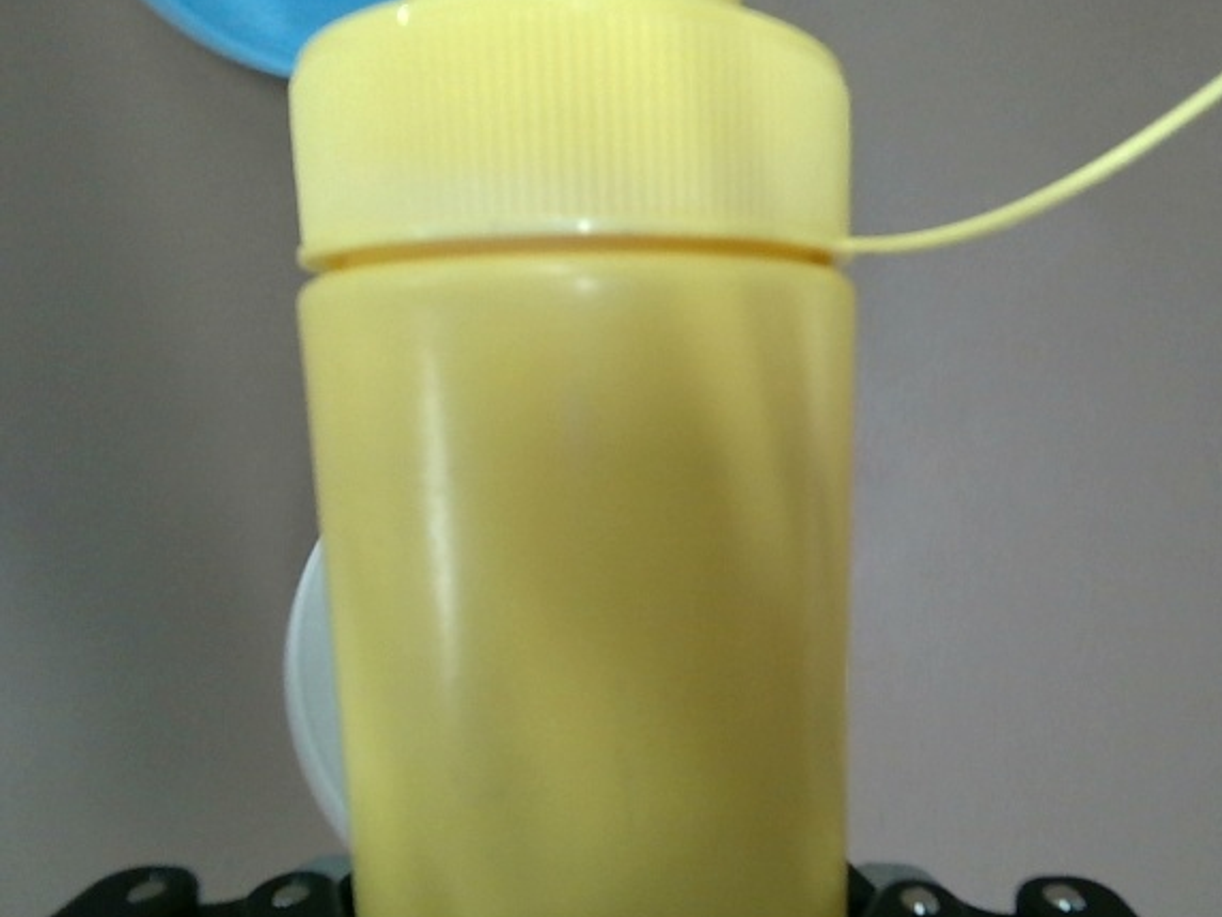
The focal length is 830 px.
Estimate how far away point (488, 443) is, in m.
0.066
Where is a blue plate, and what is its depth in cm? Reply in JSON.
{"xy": [259, 28], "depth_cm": 28.0}
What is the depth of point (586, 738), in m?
0.071
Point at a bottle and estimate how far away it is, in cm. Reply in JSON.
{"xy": [577, 311], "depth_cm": 6.4}
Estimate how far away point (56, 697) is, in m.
0.323
